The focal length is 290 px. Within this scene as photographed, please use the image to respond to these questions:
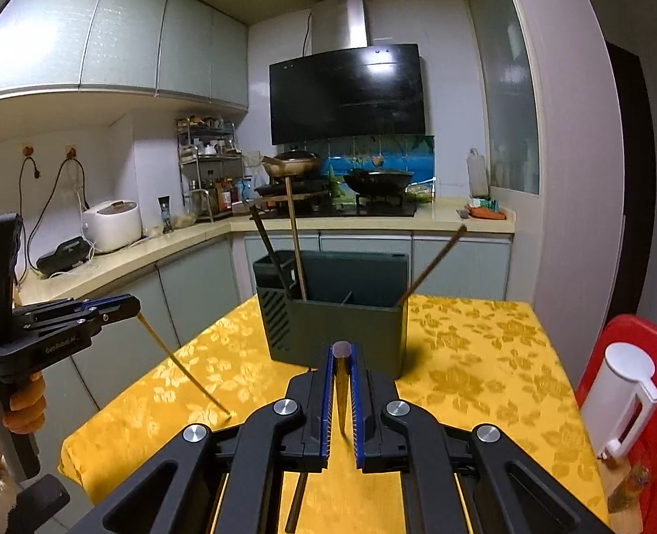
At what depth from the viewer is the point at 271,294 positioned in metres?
0.402

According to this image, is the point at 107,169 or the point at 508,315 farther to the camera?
the point at 107,169

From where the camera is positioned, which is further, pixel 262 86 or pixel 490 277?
pixel 262 86

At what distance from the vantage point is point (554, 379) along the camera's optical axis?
0.304m

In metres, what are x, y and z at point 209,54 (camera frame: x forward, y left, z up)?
(1.204, 0.678, 1.200)

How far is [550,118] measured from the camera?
0.534 meters

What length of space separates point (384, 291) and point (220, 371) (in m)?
0.286

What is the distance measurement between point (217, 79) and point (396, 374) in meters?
1.708

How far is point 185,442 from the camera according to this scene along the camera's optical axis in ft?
0.181

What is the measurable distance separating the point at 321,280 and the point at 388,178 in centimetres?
88.9

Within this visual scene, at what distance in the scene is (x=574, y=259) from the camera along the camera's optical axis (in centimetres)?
61.6

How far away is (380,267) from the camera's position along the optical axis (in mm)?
377

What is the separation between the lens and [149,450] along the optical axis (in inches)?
9.95

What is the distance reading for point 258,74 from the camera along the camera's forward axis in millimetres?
1546

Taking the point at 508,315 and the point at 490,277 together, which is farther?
the point at 490,277

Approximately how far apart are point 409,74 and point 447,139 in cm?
40.4

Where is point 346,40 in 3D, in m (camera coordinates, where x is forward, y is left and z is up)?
(1.248, -0.084, 1.265)

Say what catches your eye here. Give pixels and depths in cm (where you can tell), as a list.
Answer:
- dark green utensil holder [344,330]: 37.5 cm
- yellow tablecloth [476,373]: 36.2 cm
- light wooden chopstick [178,362]
- dark brown chopstick [341,396]
- rice cooker [111,224]: 93.7 cm
- white pitcher [619,401]
